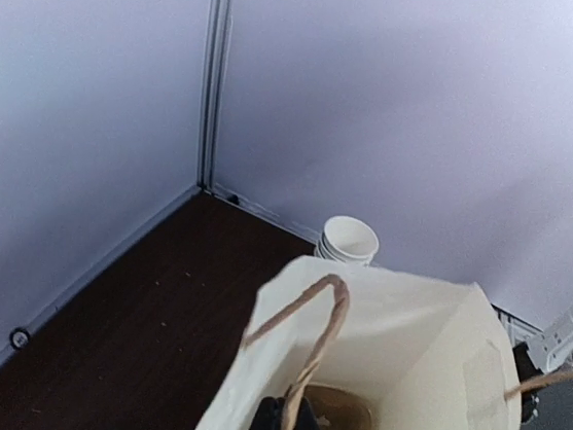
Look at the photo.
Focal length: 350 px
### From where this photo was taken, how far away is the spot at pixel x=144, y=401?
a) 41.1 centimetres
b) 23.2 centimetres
a) 41.1 centimetres

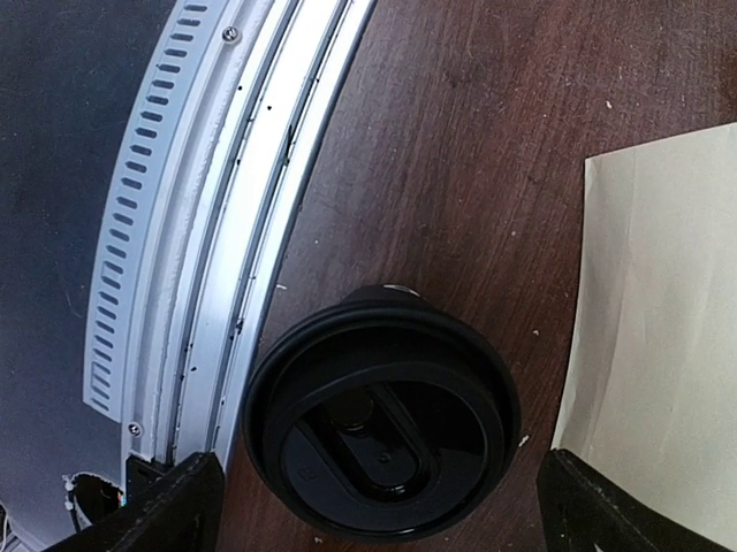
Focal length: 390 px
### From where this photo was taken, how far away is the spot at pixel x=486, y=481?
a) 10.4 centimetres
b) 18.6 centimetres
a) 10.4 centimetres

